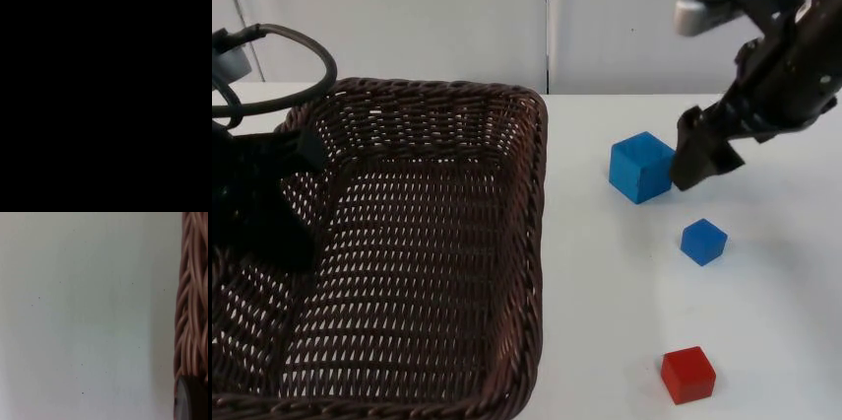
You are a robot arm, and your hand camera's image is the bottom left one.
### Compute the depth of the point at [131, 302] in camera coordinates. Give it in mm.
Approximately 249mm.

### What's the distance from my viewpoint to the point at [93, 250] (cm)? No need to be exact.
I'd say 23cm.

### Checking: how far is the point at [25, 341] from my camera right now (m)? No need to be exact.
Its depth is about 0.22m.

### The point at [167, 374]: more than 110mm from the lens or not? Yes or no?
Yes.

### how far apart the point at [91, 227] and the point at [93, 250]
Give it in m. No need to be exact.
0.02m or so.

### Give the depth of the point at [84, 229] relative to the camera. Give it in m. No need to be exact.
Depth: 0.23m.

